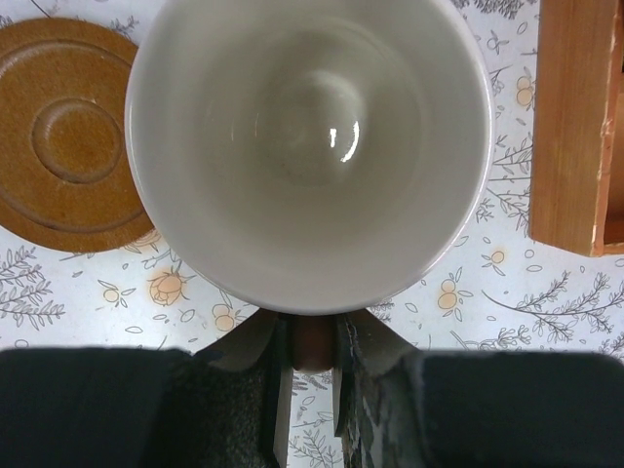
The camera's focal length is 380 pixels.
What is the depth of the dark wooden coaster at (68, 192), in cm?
17.7
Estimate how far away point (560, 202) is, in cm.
21.4
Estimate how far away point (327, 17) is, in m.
0.10
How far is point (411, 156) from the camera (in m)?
0.11
